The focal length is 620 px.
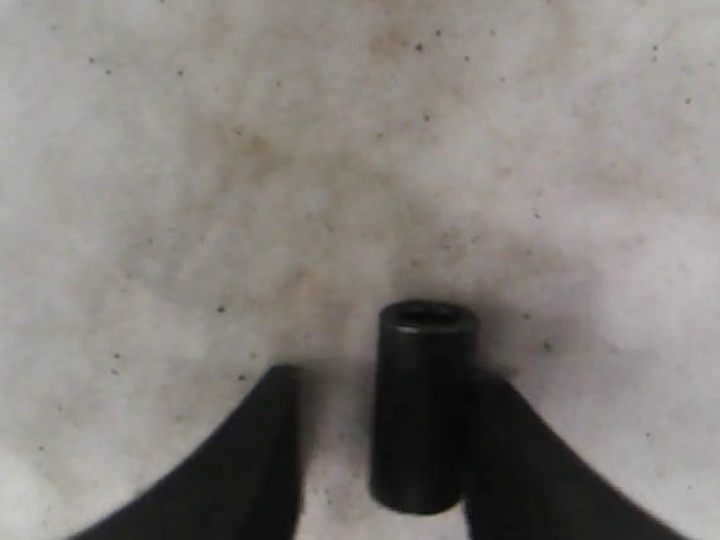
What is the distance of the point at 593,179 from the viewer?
0.112 metres

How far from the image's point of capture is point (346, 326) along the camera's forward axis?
120mm

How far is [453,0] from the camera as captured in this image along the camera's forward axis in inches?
4.12

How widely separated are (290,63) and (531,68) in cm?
4.2

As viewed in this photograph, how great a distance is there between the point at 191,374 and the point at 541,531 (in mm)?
71

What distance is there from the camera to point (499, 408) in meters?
0.104

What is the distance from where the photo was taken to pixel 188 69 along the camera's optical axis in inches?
4.27

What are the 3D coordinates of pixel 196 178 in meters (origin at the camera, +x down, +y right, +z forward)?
(-0.017, -0.030, 0.113)

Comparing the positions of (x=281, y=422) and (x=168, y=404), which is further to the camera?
(x=168, y=404)

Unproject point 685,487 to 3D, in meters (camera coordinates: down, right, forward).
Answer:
(0.043, 0.065, 0.127)

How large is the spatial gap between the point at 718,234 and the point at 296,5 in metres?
0.087

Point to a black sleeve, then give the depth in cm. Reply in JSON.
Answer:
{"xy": [423, 421], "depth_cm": 10.8}

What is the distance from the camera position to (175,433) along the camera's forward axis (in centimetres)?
12.6

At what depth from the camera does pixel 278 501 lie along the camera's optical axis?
10.5cm

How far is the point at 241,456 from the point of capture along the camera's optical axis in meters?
0.088
